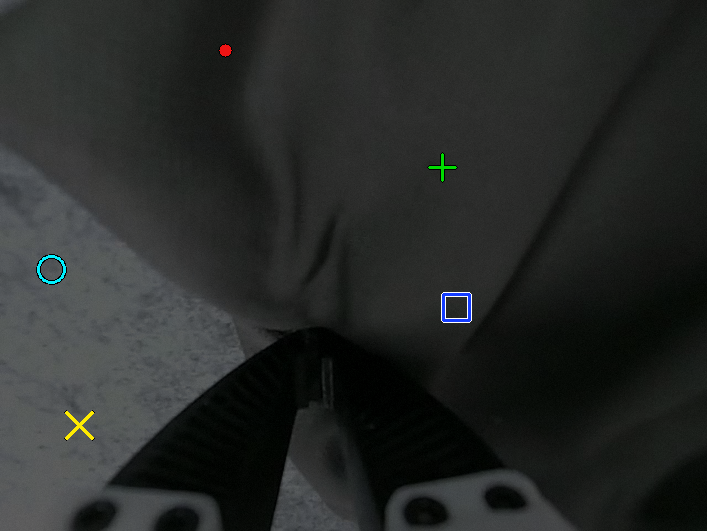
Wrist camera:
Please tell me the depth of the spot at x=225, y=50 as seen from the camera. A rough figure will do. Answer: 90 millimeters.
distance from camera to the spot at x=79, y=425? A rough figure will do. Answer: 154 millimeters.
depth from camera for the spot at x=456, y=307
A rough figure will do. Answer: 115 millimeters.
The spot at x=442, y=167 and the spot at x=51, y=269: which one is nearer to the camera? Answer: The spot at x=442, y=167.
